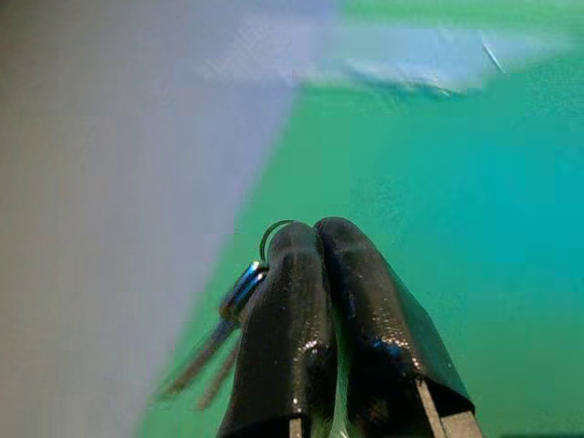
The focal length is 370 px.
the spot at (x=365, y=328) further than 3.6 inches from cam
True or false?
false
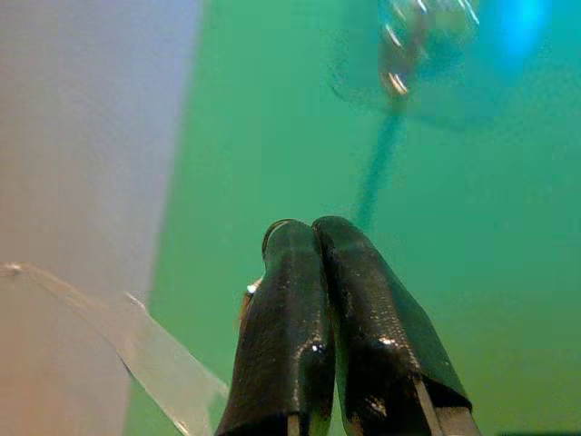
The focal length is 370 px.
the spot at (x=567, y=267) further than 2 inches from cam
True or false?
true
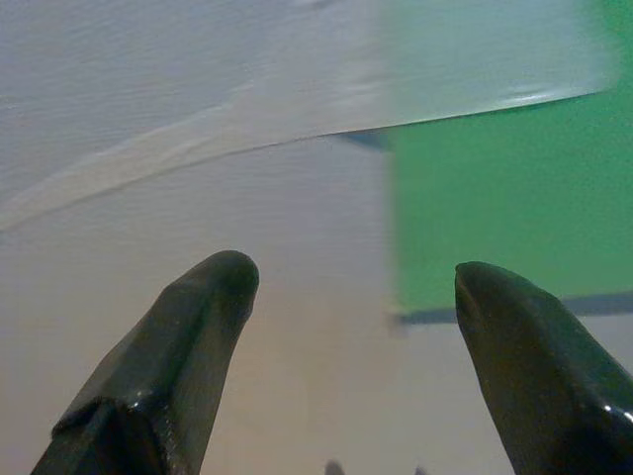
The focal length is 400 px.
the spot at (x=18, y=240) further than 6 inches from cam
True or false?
true
